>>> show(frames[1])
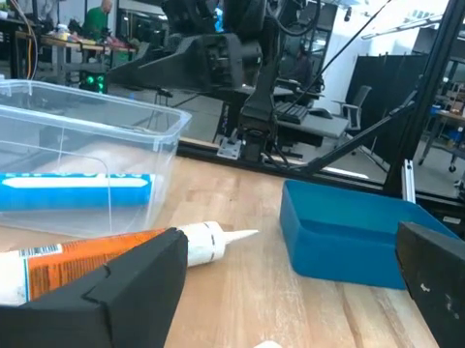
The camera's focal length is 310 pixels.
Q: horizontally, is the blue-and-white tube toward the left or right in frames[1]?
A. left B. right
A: A
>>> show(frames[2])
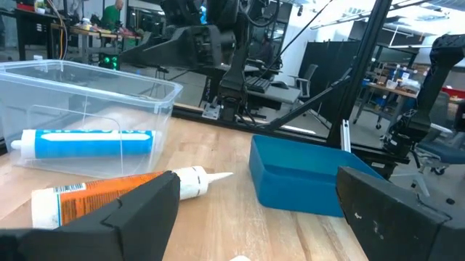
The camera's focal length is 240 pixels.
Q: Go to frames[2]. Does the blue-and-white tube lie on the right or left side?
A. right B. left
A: B
